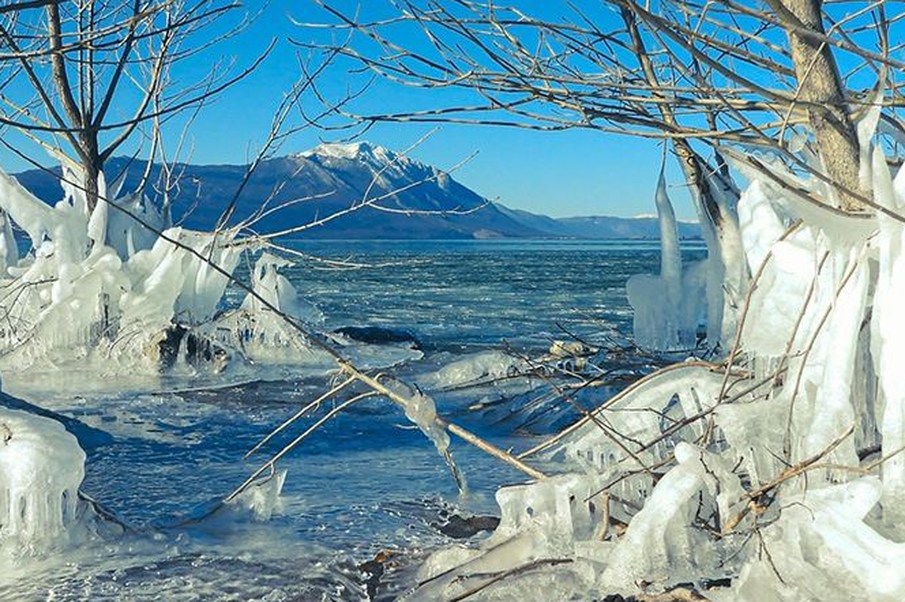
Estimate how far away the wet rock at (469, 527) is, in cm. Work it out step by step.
Edges: (438, 525), (496, 527)
Actual span: about 20.5 cm
Apparent span = sqrt((496 - 438)^2 + (527 - 525)^2) = 58 px
Focal length: about 1100 px
Distance = focal length * actual span / apparent span = 1100 * 20.5 / 58 = 388.8 cm
